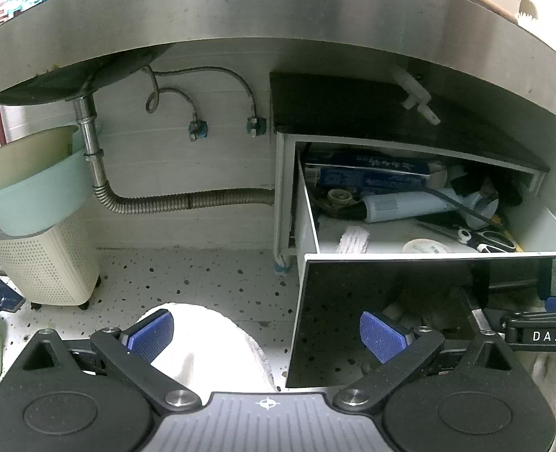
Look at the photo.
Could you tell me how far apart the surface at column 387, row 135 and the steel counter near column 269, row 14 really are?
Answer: 20.3 cm
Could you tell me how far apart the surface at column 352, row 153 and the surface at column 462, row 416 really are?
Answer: 39.1 cm
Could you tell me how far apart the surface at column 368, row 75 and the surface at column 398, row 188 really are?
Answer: 41.8 cm
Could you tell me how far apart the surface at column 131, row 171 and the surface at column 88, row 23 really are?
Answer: 68.2 cm
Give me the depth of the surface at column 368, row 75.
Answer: 65.8 cm
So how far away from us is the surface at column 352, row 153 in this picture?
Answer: 40.4 cm
